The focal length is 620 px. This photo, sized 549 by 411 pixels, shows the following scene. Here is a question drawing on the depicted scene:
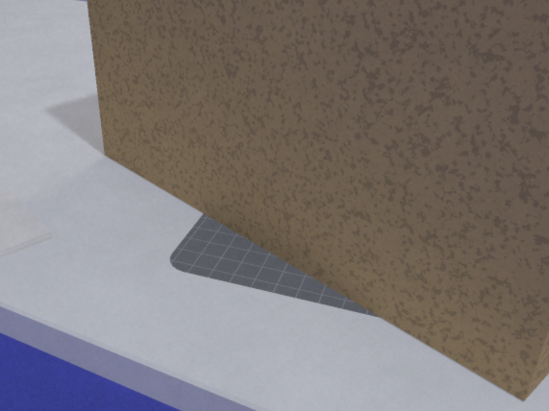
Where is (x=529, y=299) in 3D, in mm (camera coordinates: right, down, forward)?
(124, 46, 316)

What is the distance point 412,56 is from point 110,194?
0.958ft

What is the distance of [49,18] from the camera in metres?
0.994

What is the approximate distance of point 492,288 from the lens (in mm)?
328

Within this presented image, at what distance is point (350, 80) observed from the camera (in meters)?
0.344

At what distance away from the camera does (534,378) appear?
1.100ft

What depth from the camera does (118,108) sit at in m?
0.524

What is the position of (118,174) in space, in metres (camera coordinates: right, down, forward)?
(-0.137, -0.028, 0.542)

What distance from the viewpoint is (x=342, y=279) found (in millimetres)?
404

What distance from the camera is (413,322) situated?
37.4 centimetres

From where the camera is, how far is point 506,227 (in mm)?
311

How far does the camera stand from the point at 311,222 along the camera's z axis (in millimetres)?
405

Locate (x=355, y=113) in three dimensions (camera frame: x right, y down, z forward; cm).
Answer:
(4.4, -5.1, 35.0)
